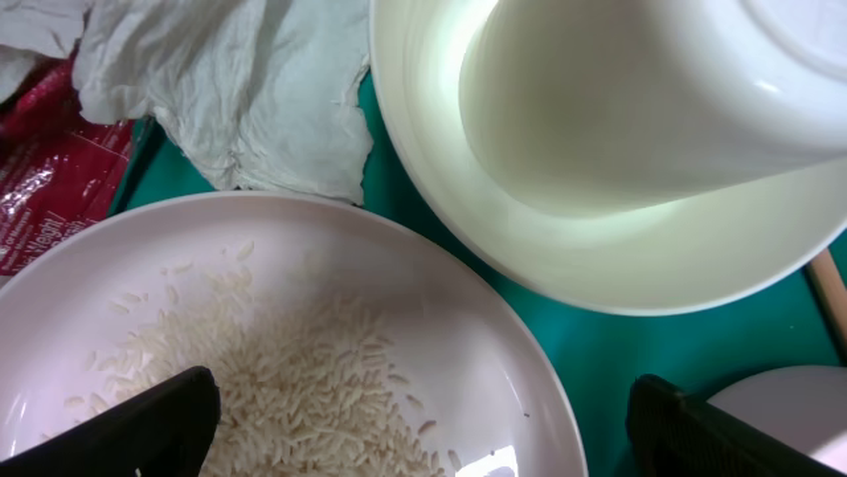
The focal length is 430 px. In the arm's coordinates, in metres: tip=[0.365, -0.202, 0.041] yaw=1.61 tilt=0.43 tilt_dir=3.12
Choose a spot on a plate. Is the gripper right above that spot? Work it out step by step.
Plate: pixel (469, 357)
Going straight down, the gripper lands at: (417, 342)
Error right in the image ~ 0.017 m
Error up in the image ~ -0.005 m
Image right, in the arm's axes = (cos(yaw), sin(yaw)) = (cos(1.61), sin(1.61)) = (-0.039, 0.999)
Image up, in the arm's axes = (-sin(yaw), cos(yaw)) = (-0.999, -0.039)
Move = error right * image right + error up * image up = 0.017 * (-0.039, 0.999) + (-0.005) * (-0.999, -0.039) = (0.004, 0.017) m
Target = tip + move = (0.365, -0.202) + (0.004, 0.017) = (0.369, -0.185) m
Length of the move = sqrt(0.004**2 + 0.017**2) = 0.017 m
Lined up (within 0.02 m)? 0.017 < 0.02, so yes
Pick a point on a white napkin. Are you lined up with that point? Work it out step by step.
White napkin: pixel (242, 70)
Going straight down, the gripper lands at: (417, 342)
Error right in the image ~ -0.047 m
Error up in the image ~ 0.077 m
Image right, in the arm's axes = (cos(yaw), sin(yaw)) = (cos(1.61), sin(1.61)) = (-0.039, 0.999)
Image up, in the arm's axes = (-sin(yaw), cos(yaw)) = (-0.999, -0.039)
Move = error right * image right + error up * image up = -0.047 * (-0.039, 0.999) + 0.077 * (-0.999, -0.039) = (-0.075, -0.050) m
Target = tip + move = (0.365, -0.202) + (-0.075, -0.050) = (0.290, -0.252) m
Length of the move = sqrt((-0.075)**2 + (-0.050)**2) = 0.090 m
Lined up (within 0.02 m)? 0.090 >= 0.02, so no
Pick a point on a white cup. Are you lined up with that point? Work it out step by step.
White cup: pixel (642, 104)
Going straight down, the gripper lands at: (417, 342)
Error right in the image ~ 0.034 m
Error up in the image ~ 0.057 m
Image right, in the arm's axes = (cos(yaw), sin(yaw)) = (cos(1.61), sin(1.61)) = (-0.039, 0.999)
Image up, in the arm's axes = (-sin(yaw), cos(yaw)) = (-0.999, -0.039)
Move = error right * image right + error up * image up = 0.034 * (-0.039, 0.999) + 0.057 * (-0.999, -0.039) = (-0.058, 0.032) m
Target = tip + move = (0.365, -0.202) + (-0.058, 0.032) = (0.307, -0.170) m
Length of the move = sqrt((-0.058)**2 + 0.032**2) = 0.066 m
Lined up (within 0.02 m)? 0.066 >= 0.02, so no
